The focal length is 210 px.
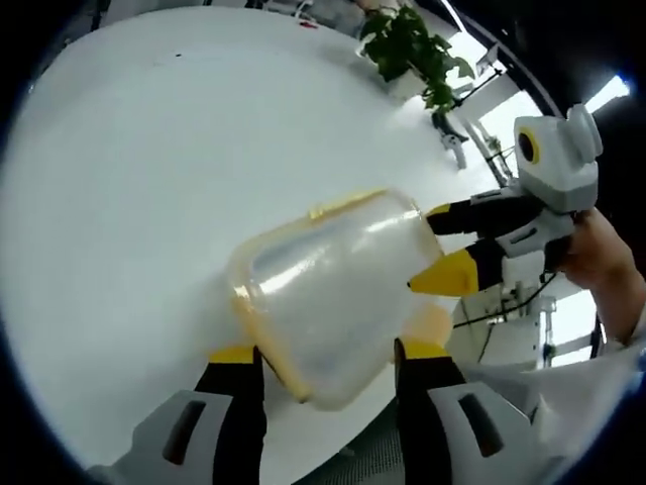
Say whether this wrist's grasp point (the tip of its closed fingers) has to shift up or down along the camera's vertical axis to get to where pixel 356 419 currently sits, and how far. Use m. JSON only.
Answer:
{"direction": "down", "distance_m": 0.132}

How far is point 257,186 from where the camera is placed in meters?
0.199

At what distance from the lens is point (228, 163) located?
0.622 ft

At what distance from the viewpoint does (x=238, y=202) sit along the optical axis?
18.4 cm

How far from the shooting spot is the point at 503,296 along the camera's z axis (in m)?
2.205

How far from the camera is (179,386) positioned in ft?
0.344

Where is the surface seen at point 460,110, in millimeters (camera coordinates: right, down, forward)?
(3135, -3162, 3616)

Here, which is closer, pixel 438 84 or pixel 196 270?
pixel 196 270

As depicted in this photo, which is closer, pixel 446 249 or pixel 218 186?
pixel 218 186

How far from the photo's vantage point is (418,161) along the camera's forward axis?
424mm

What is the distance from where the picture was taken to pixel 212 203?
0.170 m

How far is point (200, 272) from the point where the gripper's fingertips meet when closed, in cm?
10.5

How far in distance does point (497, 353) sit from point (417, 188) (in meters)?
2.647

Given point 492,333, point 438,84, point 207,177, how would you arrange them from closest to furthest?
point 207,177 < point 438,84 < point 492,333

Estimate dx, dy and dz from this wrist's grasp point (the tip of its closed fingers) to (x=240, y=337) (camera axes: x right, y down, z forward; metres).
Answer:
(-0.066, 0.023, 0.023)

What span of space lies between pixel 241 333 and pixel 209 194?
124 millimetres

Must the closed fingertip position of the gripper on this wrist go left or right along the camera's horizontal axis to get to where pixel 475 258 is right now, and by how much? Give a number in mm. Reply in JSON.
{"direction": "right", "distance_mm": 97}

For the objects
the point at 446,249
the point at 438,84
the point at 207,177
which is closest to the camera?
the point at 207,177

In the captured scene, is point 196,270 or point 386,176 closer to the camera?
point 196,270

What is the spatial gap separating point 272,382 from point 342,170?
25.5cm

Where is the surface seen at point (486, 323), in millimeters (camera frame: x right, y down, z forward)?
(1981, 1000, 2018)

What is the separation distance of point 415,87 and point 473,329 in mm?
2365

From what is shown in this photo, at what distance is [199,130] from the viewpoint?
0.180 meters

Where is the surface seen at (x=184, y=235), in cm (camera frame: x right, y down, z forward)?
(-11.9, -0.7, 14.8)

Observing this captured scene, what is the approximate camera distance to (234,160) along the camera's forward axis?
0.636 feet

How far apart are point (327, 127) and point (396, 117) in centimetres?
28.6

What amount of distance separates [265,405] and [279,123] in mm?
310
